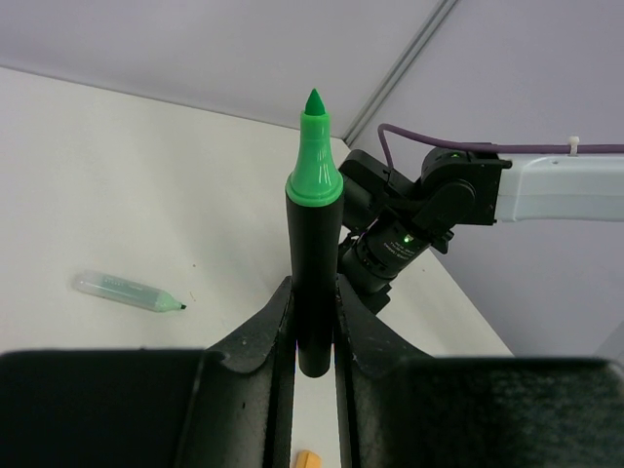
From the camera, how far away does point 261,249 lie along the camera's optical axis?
54.6 centimetres

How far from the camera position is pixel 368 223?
374 mm

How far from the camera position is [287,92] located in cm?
84.5

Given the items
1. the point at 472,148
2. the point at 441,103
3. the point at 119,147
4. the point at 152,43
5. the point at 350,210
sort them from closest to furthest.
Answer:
the point at 472,148, the point at 350,210, the point at 119,147, the point at 152,43, the point at 441,103

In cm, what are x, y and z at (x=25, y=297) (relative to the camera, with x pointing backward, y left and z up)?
(-33.3, 25.7, -5.5)

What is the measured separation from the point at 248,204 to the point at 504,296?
58.1 centimetres

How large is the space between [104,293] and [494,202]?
372mm

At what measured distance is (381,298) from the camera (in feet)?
1.460

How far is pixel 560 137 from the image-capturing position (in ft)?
2.399

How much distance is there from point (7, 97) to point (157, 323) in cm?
36.1

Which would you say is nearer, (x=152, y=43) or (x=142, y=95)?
(x=152, y=43)

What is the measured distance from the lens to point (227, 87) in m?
0.756

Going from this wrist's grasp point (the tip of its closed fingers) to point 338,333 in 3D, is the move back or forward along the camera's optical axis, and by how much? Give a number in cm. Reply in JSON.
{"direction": "back", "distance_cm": 4.6}

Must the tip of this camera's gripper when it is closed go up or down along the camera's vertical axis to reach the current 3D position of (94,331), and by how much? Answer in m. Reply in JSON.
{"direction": "down", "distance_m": 0.069}

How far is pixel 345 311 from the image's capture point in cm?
11.0

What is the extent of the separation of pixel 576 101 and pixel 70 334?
868 millimetres

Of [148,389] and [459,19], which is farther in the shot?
[459,19]

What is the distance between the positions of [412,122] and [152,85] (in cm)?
59.7

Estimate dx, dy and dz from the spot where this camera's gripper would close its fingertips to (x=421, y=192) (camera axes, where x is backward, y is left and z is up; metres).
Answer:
(-0.205, -0.098, 0.059)

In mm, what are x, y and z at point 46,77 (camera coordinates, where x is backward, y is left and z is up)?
(-562, 404, 236)

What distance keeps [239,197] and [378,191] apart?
295 mm

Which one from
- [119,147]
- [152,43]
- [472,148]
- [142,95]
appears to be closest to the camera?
[472,148]

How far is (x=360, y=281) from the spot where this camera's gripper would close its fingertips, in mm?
270

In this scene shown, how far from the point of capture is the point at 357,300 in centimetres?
12.1

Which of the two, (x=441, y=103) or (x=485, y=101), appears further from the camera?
(x=441, y=103)

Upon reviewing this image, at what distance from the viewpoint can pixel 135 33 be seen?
593 millimetres

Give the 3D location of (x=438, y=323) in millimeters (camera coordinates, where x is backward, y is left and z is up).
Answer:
(-669, -212, -153)
